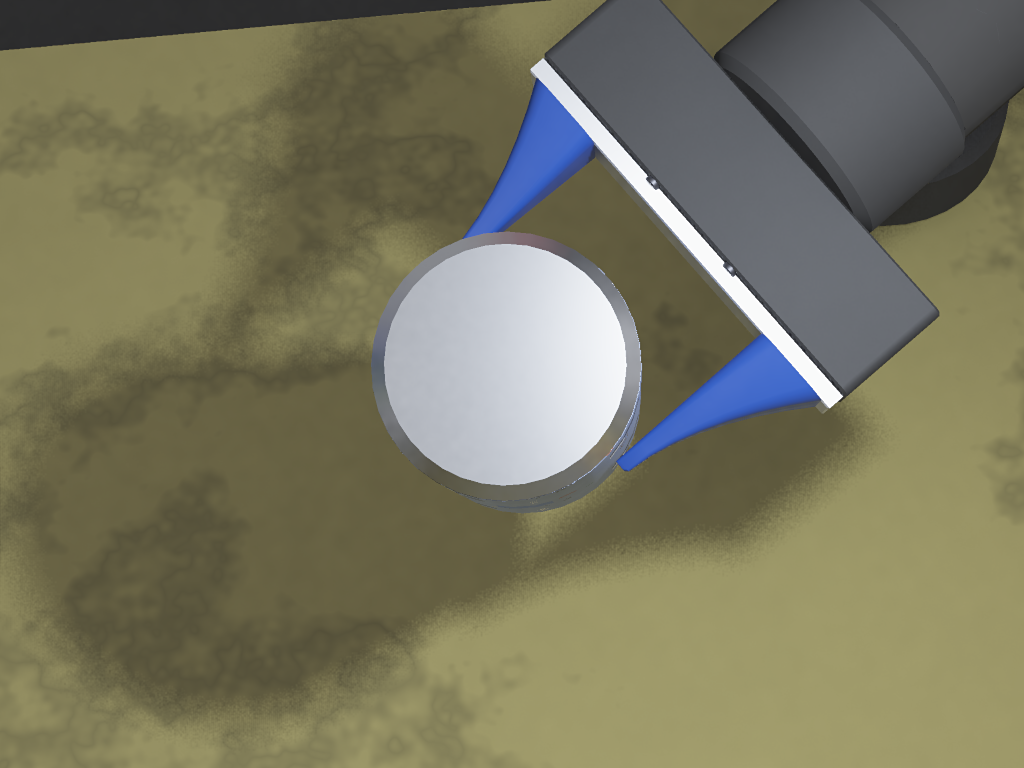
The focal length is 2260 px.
Between pixel (568, 345) and pixel (953, 174), the one that lies farther from the camera is pixel (953, 174).
The can at (509, 371) lies at roughly 61.4 cm from the camera.
Seen from the camera, pixel (1012, 25) lies at a depth of 64.4 cm.
Measured in 3D, the distance from pixel (568, 345) to pixel (860, 309) is 9.4 cm.
